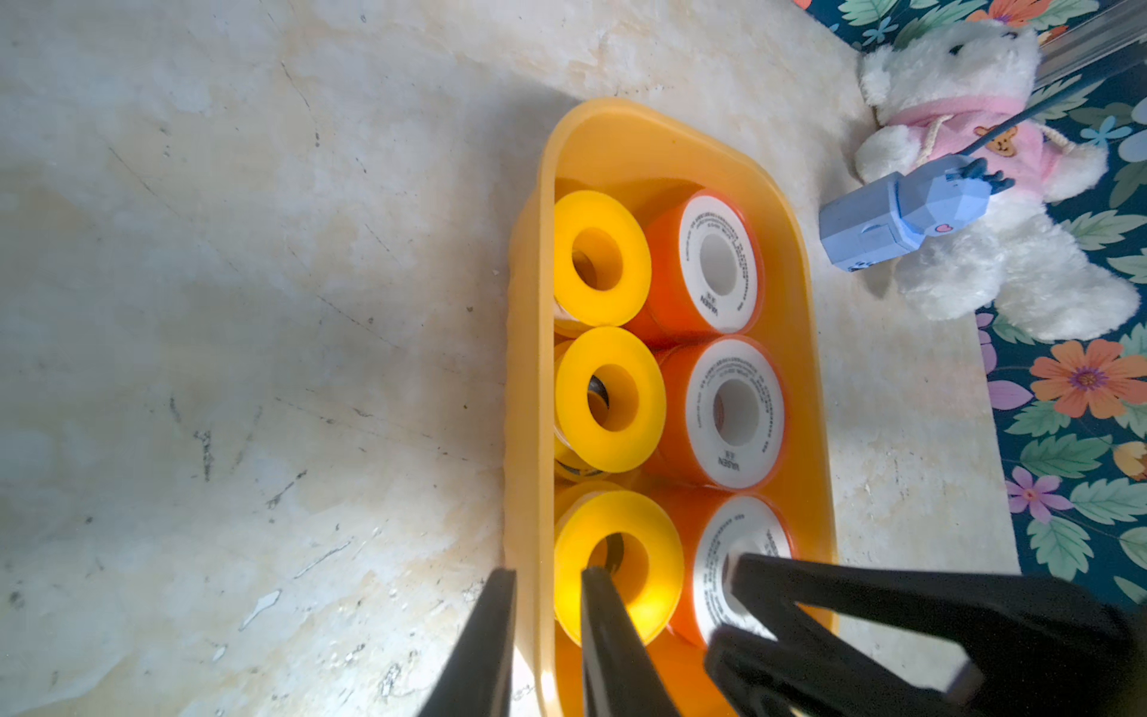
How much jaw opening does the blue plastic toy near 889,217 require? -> ~5.1 centimeters.
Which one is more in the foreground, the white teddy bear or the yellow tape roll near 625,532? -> The yellow tape roll.
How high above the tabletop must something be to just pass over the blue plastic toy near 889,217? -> ~9.7 centimeters.
